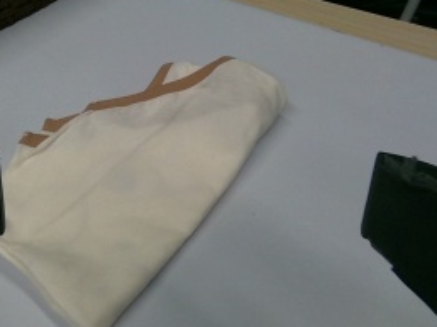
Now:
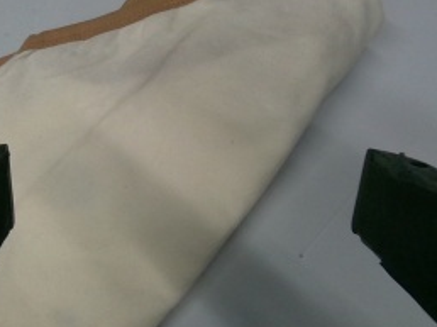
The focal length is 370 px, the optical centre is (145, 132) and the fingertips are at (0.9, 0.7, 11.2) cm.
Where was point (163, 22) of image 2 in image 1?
[171, 98]
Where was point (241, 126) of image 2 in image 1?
[217, 148]
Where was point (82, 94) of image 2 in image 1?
[125, 133]
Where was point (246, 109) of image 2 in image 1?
[219, 139]
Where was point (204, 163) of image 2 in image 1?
[199, 167]
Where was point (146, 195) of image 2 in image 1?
[167, 183]
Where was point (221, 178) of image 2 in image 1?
[208, 174]
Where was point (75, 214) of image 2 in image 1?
[126, 194]
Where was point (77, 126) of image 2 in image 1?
[123, 150]
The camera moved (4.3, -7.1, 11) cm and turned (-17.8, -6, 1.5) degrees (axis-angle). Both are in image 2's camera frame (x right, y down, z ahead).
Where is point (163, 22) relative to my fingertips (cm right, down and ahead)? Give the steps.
Match in image 1: (171, 98)
Lens distortion: small
Corrected for the turn = (171, 98) rotated by (17.8, 6, -1.5) degrees = (212, -28)
Shift in y = -28 - 22 = -50 px
Pixels from centre = -28 - 132 = -160 px
Depth = (focal length × move down - pixels from centre × move ahead) / shift = (370 × (-7.1) - (-160) × 11) / (-50) = (-2627 - (-1760)) / (-50) = -867 / (-50) = 17.3 cm
Right of the camera = (x - centre x) × depth / focal length = (163 - 145) × 17.3 / 370 = 0.8 cm
Down from the camera = (y - centre y) × depth / focal length = (22 - 132) × 17.3 / 370 = -5.1 cm
From the fingertips = (right, down, depth) - fingertips = (0.8, -5.1, 17.3) - (0.9, 0.7, 11.2) = (-0.1, -5.8, 6.1) cm
Would the fingertips close on that exact spot? no
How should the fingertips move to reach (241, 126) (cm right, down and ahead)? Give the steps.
Match in image 1: (217, 148)
Lens distortion: small
Corrected for the turn = (217, 148) rotated by (17.8, 6, -1.5) degrees = (261, 27)
Shift in y = 27 - 126 = -99 px
Pixels from centre = 27 - 132 = -105 px
Depth = (focal length × move down - pixels from centre × move ahead) / shift = (370 × (-7.1) - (-105) × 11) / (-99) = (-2627 - (-1155)) / (-99) = -1472 / (-99) = 14.9 cm
Right of the camera = (x - centre x) × depth / focal length = (241 - 145) × 14.9 / 370 = 3.9 cm
Down from the camera = (y - centre y) × depth / focal length = (126 - 132) × 14.9 / 370 = -0.2 cm
From the fingertips = (right, down, depth) - fingertips = (3.9, -0.2, 14.9) - (0.9, 0.7, 11.2) = (3.0, -0.9, 3.7) cm
Would the fingertips close on that exact spot? no
